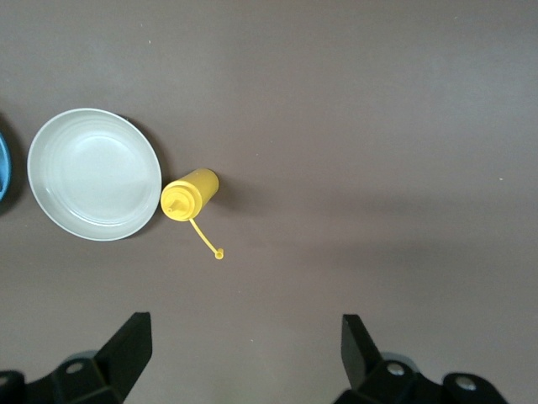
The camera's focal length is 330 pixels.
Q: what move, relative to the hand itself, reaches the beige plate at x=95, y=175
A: 25.8 cm to the left, 6.3 cm up, 34.8 cm forward
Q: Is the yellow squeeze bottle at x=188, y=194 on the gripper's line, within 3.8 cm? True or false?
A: False
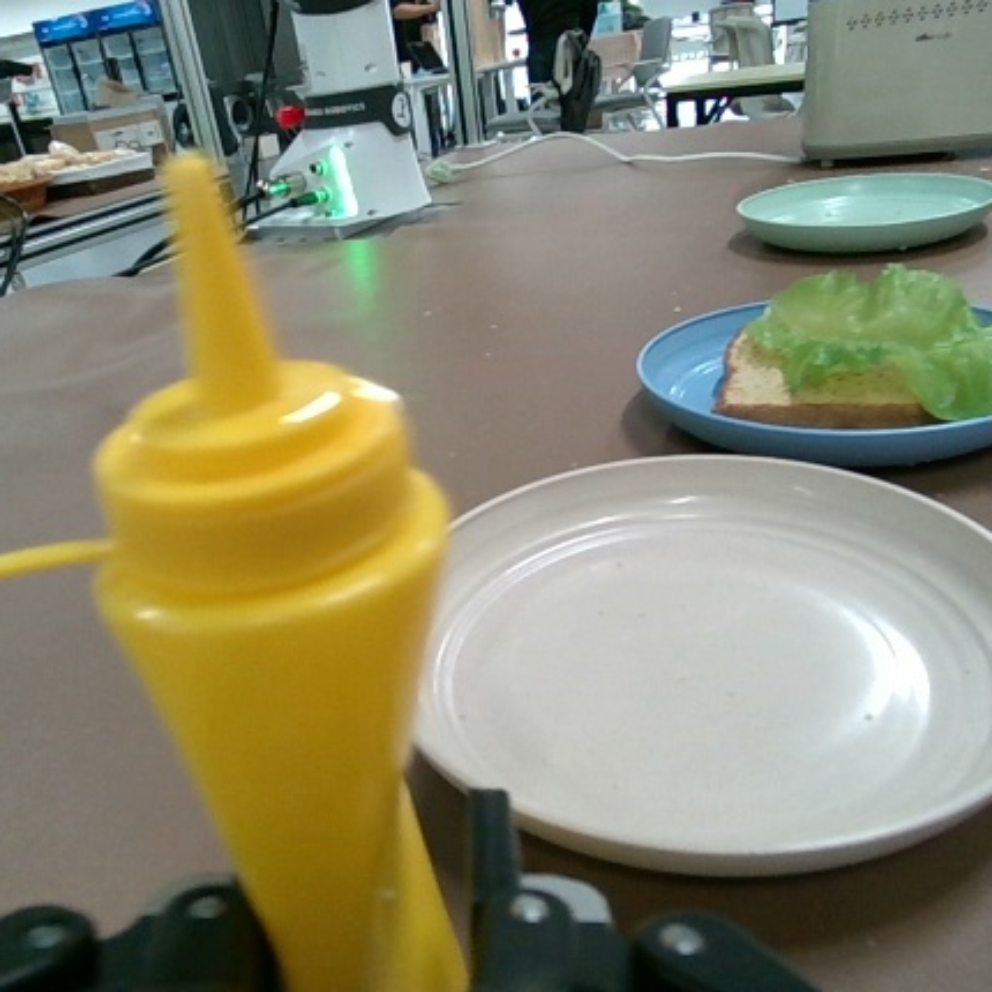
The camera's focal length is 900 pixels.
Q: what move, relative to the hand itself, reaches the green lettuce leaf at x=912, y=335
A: 22.7 cm to the right, 11.4 cm up, 26.3 cm forward
